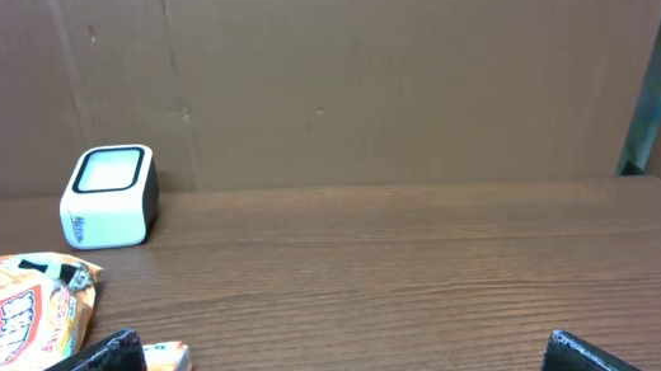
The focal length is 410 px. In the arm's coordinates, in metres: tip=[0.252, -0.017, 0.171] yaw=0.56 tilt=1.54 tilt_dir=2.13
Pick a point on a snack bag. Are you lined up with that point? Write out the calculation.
Snack bag: at (15, 299)
Where the gripper would land if lowered straight down: below the image
Gap right in the image ≈ -0.266 m
Gap up in the image ≈ 0.190 m
Image right, in the arm's axes = (cos(yaw), sin(yaw)) = (cos(0.56), sin(0.56)) = (0.847, 0.531)
Image up, in the arm's axes = (-sin(yaw), cos(yaw)) = (-0.531, 0.847)
Move = gap right · image right + gap up · image up = -0.266 · (0.847, 0.531) + 0.190 · (-0.531, 0.847) = (-0.326, 0.020) m
New position = tip + move = (0.252, -0.017) + (-0.326, 0.020) = (-0.074, 0.003) m
Distance to move = √((-0.326)² + 0.020²) = 0.327 m
Lined up (within 0.02 m)? 0.327 ≥ 0.02, so no
